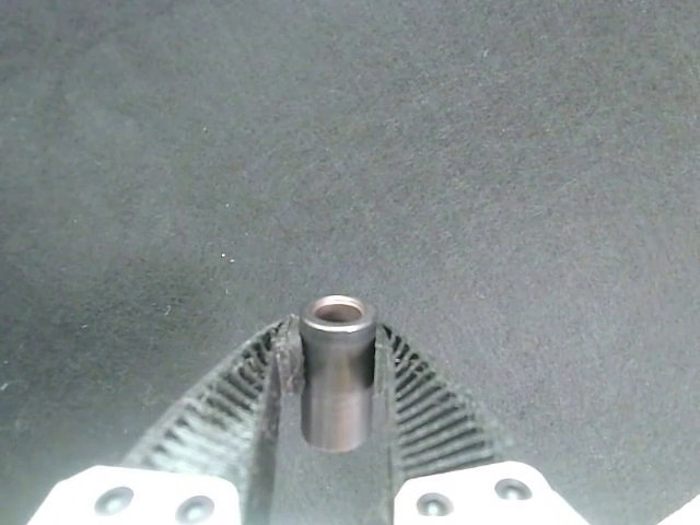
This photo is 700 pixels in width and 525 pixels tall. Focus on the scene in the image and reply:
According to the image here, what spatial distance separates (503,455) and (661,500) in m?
0.203

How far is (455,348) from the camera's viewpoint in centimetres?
21.9

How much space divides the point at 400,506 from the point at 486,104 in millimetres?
190

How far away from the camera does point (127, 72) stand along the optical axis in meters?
0.200

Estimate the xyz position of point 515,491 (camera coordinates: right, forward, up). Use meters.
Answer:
(0.026, 0.077, -0.036)

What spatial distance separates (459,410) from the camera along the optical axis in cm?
9.5

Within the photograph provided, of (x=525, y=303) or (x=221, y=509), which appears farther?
(x=525, y=303)

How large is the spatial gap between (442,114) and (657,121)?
4.12 inches

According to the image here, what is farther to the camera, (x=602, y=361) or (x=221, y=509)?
(x=602, y=361)

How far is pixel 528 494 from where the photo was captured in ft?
0.250

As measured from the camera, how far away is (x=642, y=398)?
230mm

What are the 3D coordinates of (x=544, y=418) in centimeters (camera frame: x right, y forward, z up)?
(8.9, 22.4, -7.3)

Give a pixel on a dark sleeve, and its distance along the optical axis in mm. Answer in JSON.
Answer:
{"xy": [338, 371], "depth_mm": 121}

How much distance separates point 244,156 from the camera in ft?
0.677

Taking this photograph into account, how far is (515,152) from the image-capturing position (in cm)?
22.4

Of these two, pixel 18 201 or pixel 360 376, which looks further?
pixel 18 201

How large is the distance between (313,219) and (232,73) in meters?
0.068

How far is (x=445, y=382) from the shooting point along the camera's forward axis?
10.2cm
